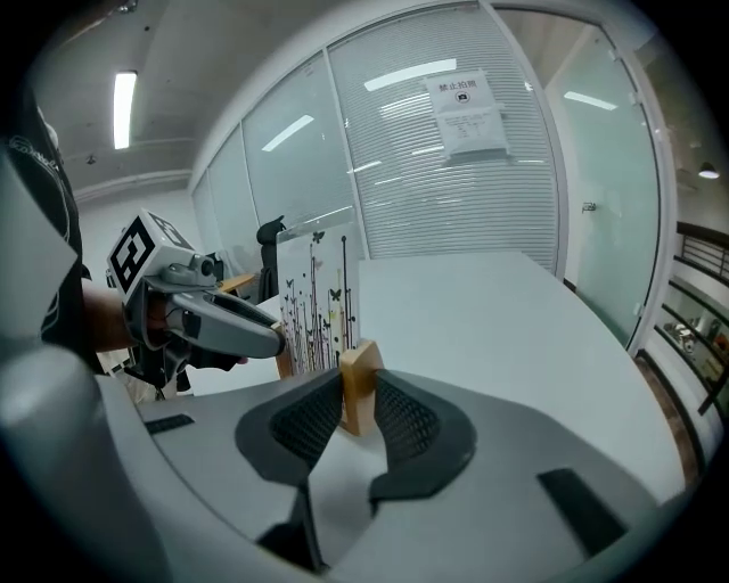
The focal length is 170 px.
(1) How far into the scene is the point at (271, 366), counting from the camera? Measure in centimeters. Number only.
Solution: 30.0
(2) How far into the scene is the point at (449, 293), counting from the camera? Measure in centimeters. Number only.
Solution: 43.3
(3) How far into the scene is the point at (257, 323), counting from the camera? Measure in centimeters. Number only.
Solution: 13.7
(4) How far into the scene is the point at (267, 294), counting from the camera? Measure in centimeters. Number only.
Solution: 104.8
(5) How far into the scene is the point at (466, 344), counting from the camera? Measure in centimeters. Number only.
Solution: 25.4
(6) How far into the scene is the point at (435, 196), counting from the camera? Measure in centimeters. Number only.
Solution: 78.3
